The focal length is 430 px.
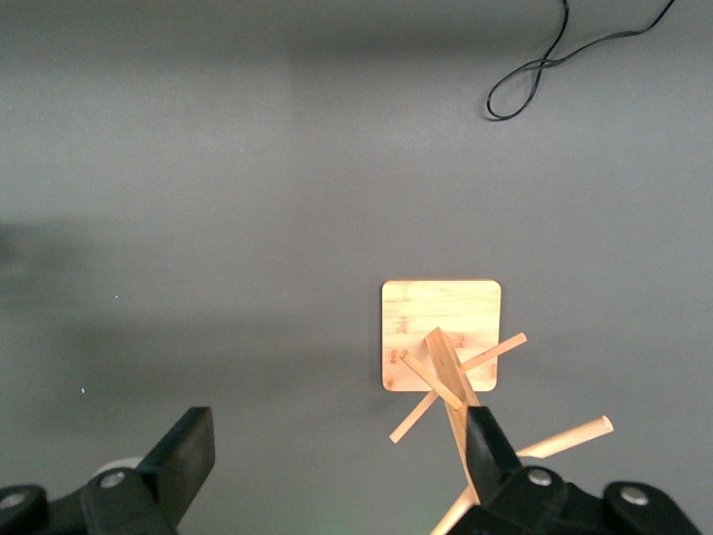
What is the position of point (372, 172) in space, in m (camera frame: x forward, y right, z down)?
(0.570, 0.017, -0.128)

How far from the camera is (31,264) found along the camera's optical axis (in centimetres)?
60.9

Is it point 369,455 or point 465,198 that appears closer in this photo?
point 465,198

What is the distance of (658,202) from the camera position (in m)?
0.564

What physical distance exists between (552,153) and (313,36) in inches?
13.40

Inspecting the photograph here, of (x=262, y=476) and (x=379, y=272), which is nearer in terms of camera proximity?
(x=379, y=272)

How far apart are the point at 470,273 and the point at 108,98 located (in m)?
0.536

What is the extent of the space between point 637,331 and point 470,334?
9.27 inches

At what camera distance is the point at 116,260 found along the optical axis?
60.4 centimetres

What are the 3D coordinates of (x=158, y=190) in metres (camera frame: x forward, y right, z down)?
(0.584, -0.273, -0.108)

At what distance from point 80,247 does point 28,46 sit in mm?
266

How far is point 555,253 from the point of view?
1.905 feet

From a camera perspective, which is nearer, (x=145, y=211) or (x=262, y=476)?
(x=145, y=211)

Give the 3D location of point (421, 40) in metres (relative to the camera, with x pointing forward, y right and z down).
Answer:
(0.538, 0.078, -0.287)

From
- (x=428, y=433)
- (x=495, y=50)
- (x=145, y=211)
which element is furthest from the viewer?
(x=428, y=433)

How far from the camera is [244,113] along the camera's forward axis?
56.1 centimetres

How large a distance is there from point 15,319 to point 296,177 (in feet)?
1.530

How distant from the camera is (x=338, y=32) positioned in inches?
21.26

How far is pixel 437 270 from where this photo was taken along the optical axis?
1.936ft

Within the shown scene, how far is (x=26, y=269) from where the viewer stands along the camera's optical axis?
61.0 cm

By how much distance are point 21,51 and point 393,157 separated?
1.650 ft

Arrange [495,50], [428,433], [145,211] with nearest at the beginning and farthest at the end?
[495,50] → [145,211] → [428,433]

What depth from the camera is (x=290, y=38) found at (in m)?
0.543
